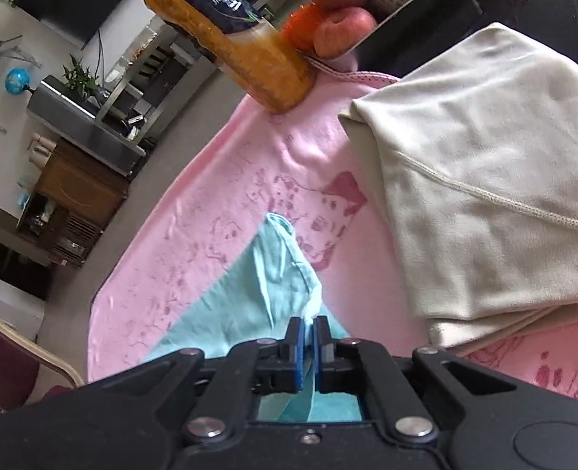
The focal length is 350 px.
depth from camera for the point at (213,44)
37.0 centimetres
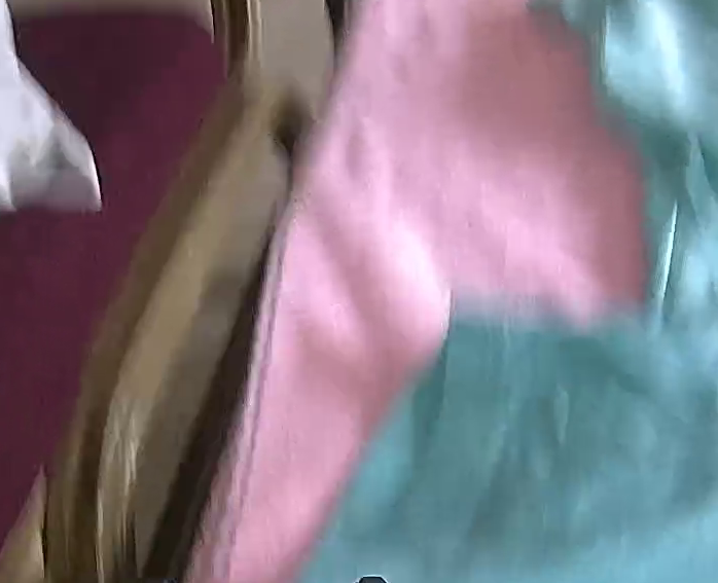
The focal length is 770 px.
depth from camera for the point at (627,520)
18.9 centimetres
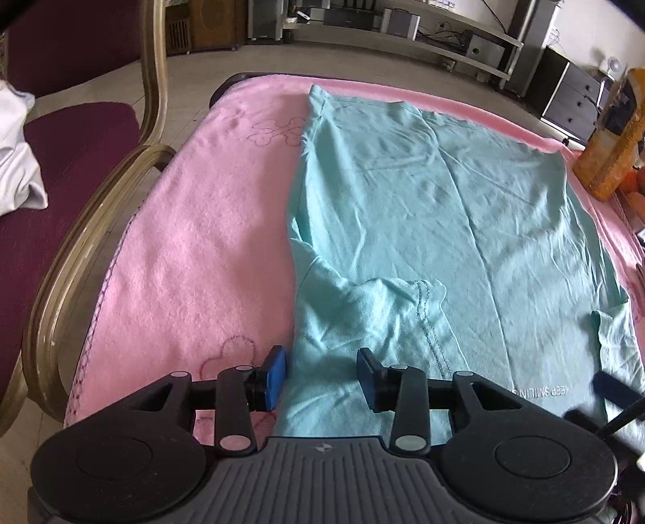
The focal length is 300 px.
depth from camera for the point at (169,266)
18.5 centimetres
